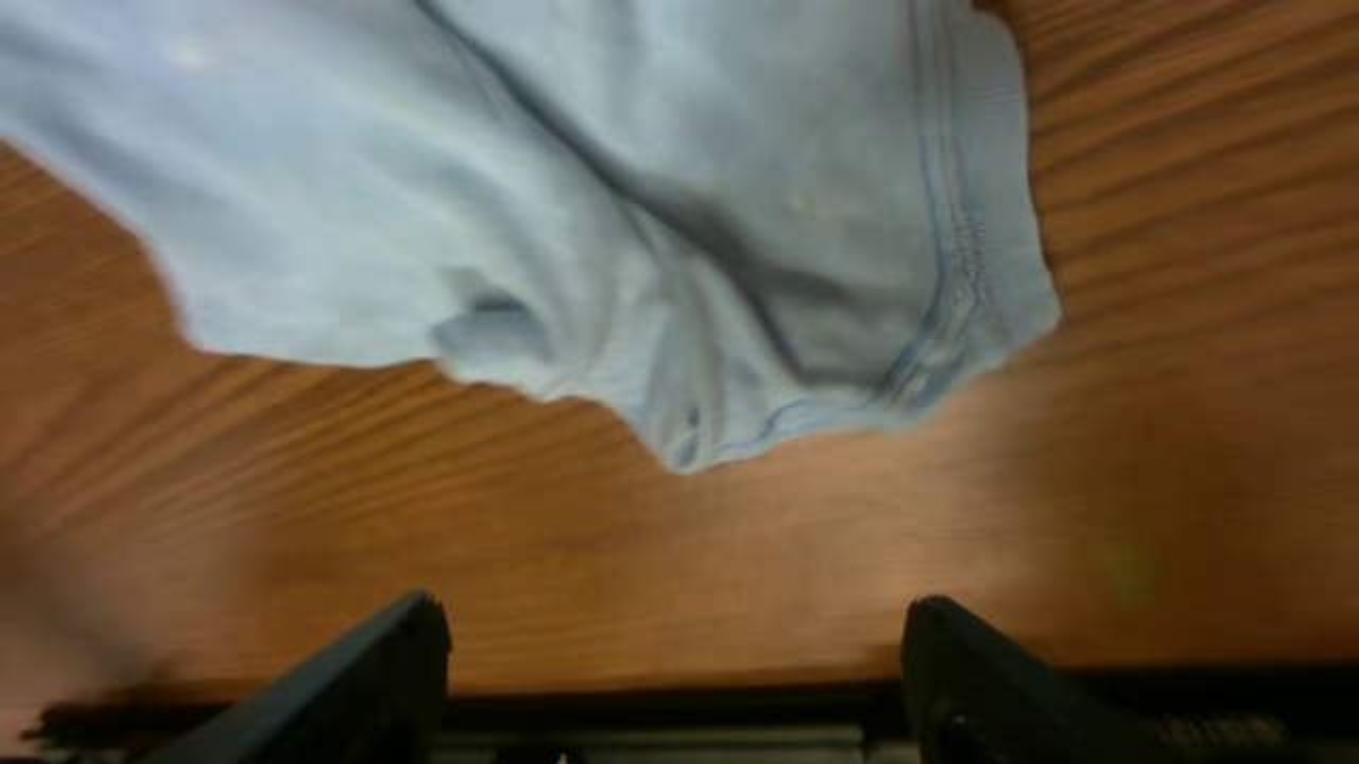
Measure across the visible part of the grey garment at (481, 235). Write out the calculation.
Real span: about 25.1 cm
Edges: (141, 235), (1037, 235)
Apparent span = 1037 - 141 = 896 px
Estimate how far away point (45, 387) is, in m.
0.27
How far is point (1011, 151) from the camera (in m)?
0.15
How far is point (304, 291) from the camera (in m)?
0.20
